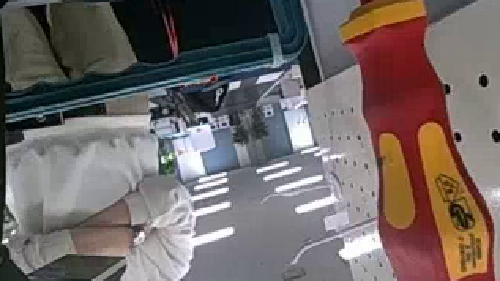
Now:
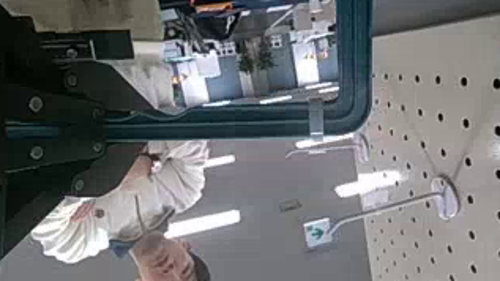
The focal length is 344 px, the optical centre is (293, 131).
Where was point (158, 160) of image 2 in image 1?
[141, 231]
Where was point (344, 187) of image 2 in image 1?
[348, 248]
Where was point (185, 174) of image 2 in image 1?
[171, 245]
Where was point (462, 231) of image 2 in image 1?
hidden
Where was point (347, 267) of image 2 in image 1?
out of view
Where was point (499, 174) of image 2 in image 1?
hidden
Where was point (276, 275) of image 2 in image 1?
out of view
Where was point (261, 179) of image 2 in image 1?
[261, 249]
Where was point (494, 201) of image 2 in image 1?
hidden
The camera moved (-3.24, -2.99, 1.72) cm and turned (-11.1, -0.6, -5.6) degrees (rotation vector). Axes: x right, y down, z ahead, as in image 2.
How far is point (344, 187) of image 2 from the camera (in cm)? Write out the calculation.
Match in image 1: (348, 248)
Lens distortion: small
Without the rotation = (348, 248) rotated by (11.1, 0.6, 5.6) degrees = (341, 182)
Parallax in y = 182 − 187 = -5 px, too small to triangulate
Depth ≈ 339.8 cm
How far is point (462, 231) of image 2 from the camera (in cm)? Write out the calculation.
Match in image 1: hidden, so can't triangulate
Depth ≈ 26.6 cm
